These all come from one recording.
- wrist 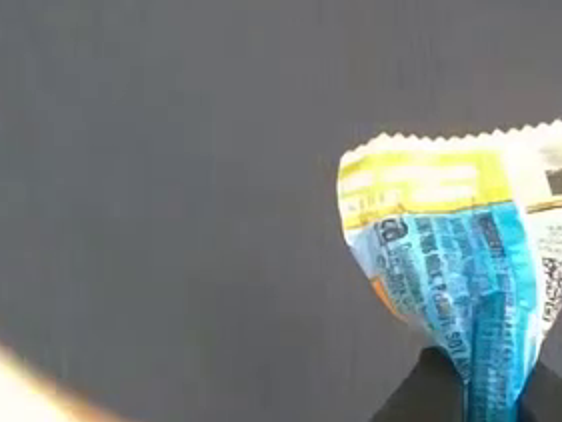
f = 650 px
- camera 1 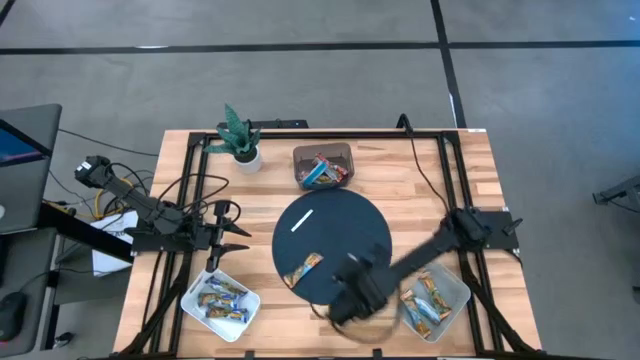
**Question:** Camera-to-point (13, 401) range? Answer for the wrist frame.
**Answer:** It's about 195 mm away.

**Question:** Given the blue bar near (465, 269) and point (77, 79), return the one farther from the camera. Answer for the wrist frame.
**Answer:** Point (77, 79) lies farther out.

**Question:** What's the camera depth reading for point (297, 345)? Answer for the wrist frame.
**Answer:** 205 mm.

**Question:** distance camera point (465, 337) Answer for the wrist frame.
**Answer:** Roughly 91 mm from the viewpoint.

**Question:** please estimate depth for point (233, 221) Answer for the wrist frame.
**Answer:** Roughly 205 mm.

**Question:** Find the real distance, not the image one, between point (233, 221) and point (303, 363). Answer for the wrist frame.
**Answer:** The distance is about 49 mm.

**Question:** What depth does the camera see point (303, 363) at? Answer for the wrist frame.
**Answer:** About 205 mm from the camera.

